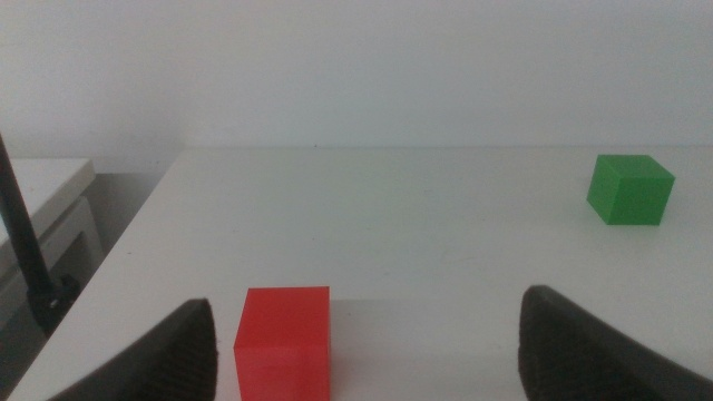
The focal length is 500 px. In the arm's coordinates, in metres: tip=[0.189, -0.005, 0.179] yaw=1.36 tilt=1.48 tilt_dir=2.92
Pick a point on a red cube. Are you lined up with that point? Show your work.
Red cube: at (281, 349)
Going straight down, the gripper lands: below the image
Offset right in the image ≈ -0.044 m
Offset up in the image ≈ 0.108 m
Image right, in the arm's axes = (cos(yaw), sin(yaw)) = (cos(1.36), sin(1.36)) = (0.209, 0.978)
Image up, in the arm's axes = (-sin(yaw), cos(yaw)) = (-0.978, 0.209)
Move = offset right × image right + offset up × image up = -0.044 × (0.209, 0.978) + 0.108 × (-0.978, 0.209) = (-0.115, -0.020) m
Goal = tip + move = (0.189, -0.005) + (-0.115, -0.020) = (0.074, -0.025) m
Length of the move = √((-0.115)² + (-0.020)²) = 0.117 m
Lined up (within 0.02 m)? 0.117 ≥ 0.02, so no
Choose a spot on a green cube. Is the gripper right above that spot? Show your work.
Green cube: at (632, 183)
Going straight down, the gripper lands: below the image
Offset right in the image ≈ 0.246 m
Offset up in the image ≈ 0.314 m
Image right, in the arm's axes = (cos(yaw), sin(yaw)) = (cos(1.36), sin(1.36)) = (0.209, 0.978)
Image up, in the arm's axes = (-sin(yaw), cos(yaw)) = (-0.978, 0.209)
Move = offset right × image right + offset up × image up = 0.246 × (0.209, 0.978) + 0.314 × (-0.978, 0.209) = (-0.256, 0.306) m
Goal = tip + move = (0.189, -0.005) + (-0.256, 0.306) = (-0.067, 0.301) m
Length of the move = √((-0.256)² + 0.306²) = 0.399 m
Lined up (within 0.02 m)? 0.399 ≥ 0.02, so no
